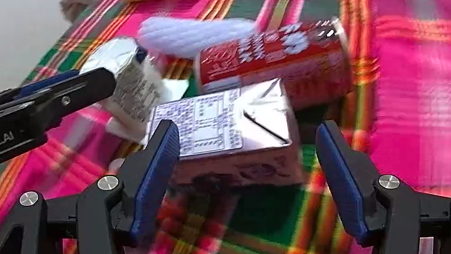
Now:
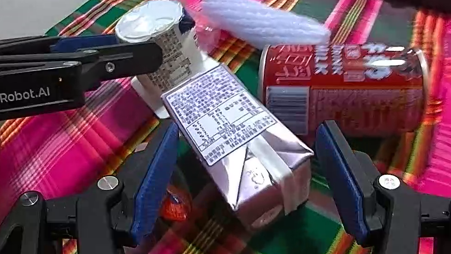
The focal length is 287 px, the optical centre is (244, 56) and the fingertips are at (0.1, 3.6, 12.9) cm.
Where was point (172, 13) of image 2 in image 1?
[129, 47]
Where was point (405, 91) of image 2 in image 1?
[325, 57]
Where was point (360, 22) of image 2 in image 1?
[289, 10]
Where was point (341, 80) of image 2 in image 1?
[264, 62]
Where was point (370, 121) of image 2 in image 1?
[302, 91]
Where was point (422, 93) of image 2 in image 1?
[342, 55]
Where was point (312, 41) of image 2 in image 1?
[239, 37]
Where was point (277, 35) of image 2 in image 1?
[211, 41]
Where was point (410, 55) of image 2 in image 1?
[325, 25]
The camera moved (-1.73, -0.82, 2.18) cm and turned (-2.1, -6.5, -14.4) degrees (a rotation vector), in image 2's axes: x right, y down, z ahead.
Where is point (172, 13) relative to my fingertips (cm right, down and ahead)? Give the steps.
In image 1: (129, 47)
Lens distortion: too large to triangulate
Depth by eye ≈ 17.3 cm
Right of the camera = (x - centre x) × depth / focal length = (172 - 244) × 17.3 / 287 = -4.3 cm
Down from the camera = (y - centre y) × depth / focal length = (13 - 56) × 17.3 / 287 = -2.6 cm
Offset = (right, down, depth) - fingertips = (-4.3, -2.6, 17.3) - (0.1, 3.6, 12.9) = (-4.4, -6.2, 4.4) cm
Would closing now pinch that exact spot? no
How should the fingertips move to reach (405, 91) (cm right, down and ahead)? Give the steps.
In image 1: (325, 57)
Lens distortion: too large to triangulate
Depth by eye ≈ 11.9 cm
Right of the camera ≈ 7.6 cm
Down from the camera ≈ 1.6 cm
Offset = (right, down, depth) - fingertips = (7.6, 1.6, 11.9) - (0.1, 3.6, 12.9) = (7.5, -2.0, -1.0) cm
Would closing now pinch that exact spot? no
